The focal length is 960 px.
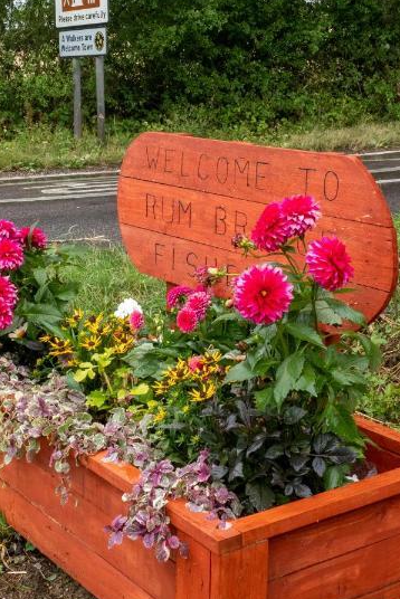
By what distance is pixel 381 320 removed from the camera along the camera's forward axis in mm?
4254

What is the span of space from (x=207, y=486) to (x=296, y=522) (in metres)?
0.24

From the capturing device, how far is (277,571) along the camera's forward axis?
2175mm

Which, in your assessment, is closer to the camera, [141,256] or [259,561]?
[259,561]

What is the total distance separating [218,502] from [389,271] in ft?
2.35

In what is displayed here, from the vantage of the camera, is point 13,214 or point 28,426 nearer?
point 28,426

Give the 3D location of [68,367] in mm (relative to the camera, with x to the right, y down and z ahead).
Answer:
(-407, 209, 3001)

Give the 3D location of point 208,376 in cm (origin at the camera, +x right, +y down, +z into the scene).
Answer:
(2, 19, 243)

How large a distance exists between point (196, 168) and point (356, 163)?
2.51 ft

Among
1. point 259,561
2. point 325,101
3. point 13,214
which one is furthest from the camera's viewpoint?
point 325,101

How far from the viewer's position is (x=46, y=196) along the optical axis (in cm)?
868

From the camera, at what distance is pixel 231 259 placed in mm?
3013

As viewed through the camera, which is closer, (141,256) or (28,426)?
(28,426)

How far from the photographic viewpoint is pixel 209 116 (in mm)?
13709

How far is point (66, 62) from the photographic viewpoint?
13.3m

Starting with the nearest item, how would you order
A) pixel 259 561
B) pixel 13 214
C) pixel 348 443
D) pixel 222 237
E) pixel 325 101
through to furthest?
pixel 259 561 → pixel 348 443 → pixel 222 237 → pixel 13 214 → pixel 325 101

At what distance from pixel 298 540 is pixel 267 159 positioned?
1129mm

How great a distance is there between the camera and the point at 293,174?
271cm

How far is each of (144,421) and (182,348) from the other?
29cm

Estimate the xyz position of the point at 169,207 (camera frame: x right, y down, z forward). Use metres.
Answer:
(-0.10, -0.31, 3.27)

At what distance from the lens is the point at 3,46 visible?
13.0 metres

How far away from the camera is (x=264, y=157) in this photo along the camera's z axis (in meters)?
2.82

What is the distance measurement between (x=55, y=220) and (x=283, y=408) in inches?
207
